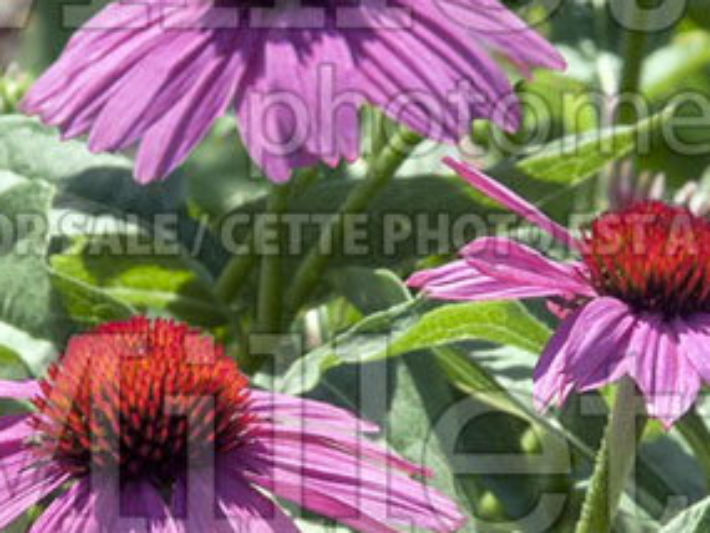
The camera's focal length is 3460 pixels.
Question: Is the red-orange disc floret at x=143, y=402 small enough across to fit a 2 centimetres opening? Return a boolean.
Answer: False

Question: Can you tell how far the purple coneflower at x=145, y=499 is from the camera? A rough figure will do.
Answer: The camera is 54 centimetres from the purple coneflower at x=145, y=499.

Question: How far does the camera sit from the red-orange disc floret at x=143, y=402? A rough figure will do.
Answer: Roughly 54 centimetres.

